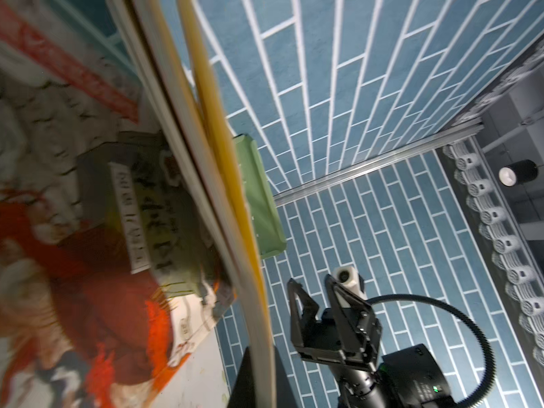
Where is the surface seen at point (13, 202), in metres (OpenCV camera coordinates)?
(-0.089, -0.001, 0.074)

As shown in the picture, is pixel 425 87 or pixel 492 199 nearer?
pixel 425 87

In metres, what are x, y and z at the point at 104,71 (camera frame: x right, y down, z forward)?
(-0.091, -0.067, 0.123)

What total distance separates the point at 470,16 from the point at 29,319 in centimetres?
47.6

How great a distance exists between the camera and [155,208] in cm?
14.5

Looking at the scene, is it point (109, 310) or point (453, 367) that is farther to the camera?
point (453, 367)

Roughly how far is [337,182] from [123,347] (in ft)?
2.473

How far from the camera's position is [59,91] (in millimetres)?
99

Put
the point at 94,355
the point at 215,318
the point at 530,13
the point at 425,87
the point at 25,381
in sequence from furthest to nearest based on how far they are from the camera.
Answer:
the point at 425,87
the point at 530,13
the point at 215,318
the point at 94,355
the point at 25,381

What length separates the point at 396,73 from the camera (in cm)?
37.7

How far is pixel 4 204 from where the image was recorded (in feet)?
0.234

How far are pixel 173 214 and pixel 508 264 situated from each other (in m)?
0.889

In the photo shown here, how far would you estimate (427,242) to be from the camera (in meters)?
0.708

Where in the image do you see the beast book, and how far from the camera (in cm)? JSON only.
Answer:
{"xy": [65, 248], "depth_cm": 8.6}

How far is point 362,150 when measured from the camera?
0.665m

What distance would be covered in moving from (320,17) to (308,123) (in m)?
0.193

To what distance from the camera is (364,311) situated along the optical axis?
26.3 cm

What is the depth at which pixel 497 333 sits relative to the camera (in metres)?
0.637
